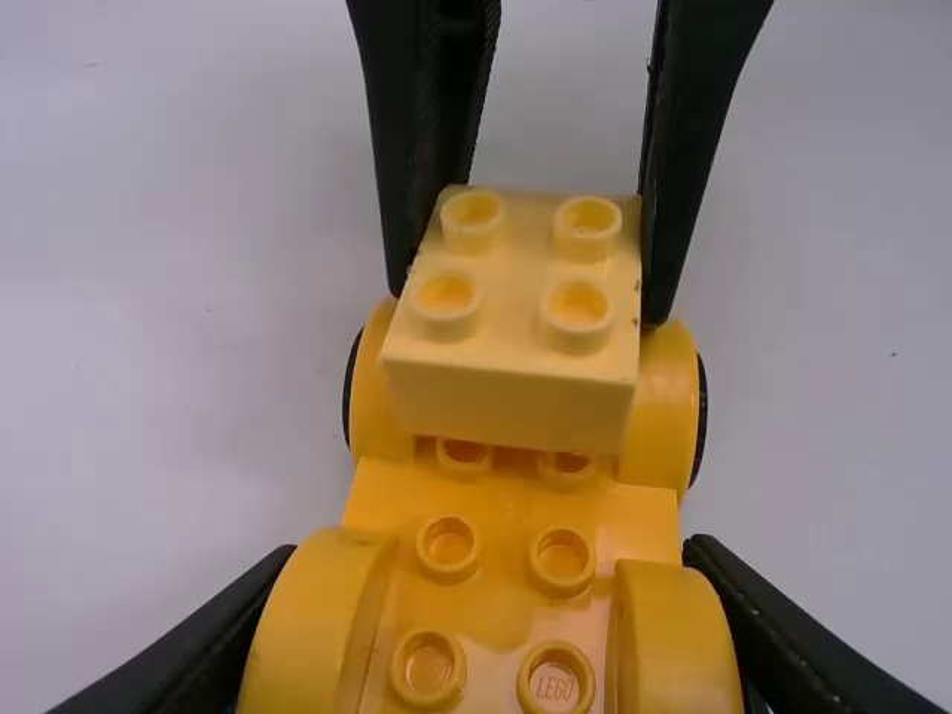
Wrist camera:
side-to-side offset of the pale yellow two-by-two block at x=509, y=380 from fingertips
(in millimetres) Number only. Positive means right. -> 2
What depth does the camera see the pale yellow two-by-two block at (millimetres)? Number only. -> 74
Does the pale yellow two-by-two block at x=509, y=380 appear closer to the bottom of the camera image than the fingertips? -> no
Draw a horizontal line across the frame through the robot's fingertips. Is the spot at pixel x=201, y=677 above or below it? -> below
